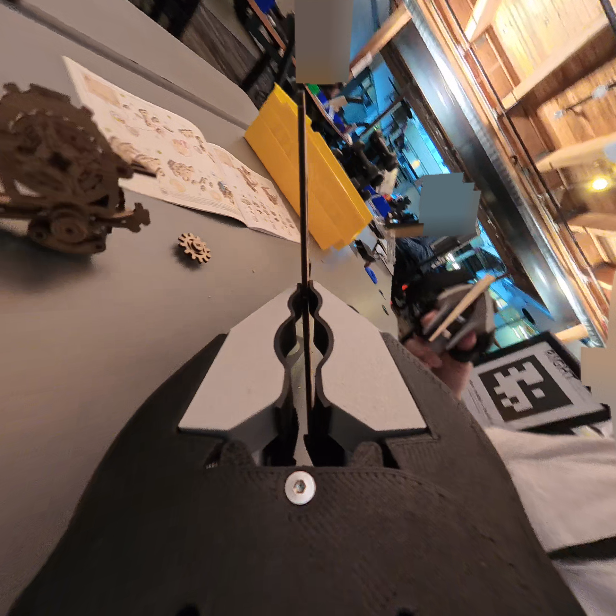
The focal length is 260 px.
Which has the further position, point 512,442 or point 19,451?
point 512,442

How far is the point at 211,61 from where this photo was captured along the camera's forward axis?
3.090 metres

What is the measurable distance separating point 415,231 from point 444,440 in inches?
56.91

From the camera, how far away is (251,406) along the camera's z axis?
7.0 centimetres

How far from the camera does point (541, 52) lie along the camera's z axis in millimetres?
3694

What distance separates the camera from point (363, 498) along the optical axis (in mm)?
49

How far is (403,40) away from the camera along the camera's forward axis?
4.963 meters

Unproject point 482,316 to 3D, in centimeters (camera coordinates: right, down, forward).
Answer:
(18.7, 0.9, 27.7)

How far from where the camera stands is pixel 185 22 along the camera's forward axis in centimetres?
176.0

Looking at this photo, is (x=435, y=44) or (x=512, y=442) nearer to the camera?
(x=512, y=442)

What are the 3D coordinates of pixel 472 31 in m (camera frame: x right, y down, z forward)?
(2.574, -4.330, 4.054)

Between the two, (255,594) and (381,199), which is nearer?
(255,594)

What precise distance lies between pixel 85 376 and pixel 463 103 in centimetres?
657.6

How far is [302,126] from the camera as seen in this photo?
11.3cm

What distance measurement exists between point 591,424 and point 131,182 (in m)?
0.940

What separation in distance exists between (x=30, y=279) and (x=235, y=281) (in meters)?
0.144

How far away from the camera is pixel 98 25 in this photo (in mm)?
290

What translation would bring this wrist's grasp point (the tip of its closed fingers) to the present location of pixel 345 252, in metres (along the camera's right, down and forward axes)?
(0.101, -0.135, 0.536)

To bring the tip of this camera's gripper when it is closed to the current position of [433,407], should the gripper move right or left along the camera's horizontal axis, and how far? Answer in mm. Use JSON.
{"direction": "right", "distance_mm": 34}

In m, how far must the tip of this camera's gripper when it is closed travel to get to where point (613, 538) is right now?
0.377

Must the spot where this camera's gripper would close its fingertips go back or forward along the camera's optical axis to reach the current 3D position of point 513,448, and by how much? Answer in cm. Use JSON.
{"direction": "forward", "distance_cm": 23.9}

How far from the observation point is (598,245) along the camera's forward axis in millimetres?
4714

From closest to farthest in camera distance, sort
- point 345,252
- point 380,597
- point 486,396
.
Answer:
1. point 380,597
2. point 345,252
3. point 486,396

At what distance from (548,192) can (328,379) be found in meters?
6.402

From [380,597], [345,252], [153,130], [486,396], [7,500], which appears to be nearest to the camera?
[380,597]

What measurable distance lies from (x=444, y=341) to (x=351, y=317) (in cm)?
26.7

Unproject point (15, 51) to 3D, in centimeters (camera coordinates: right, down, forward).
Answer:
(-21.2, -18.6, 18.7)
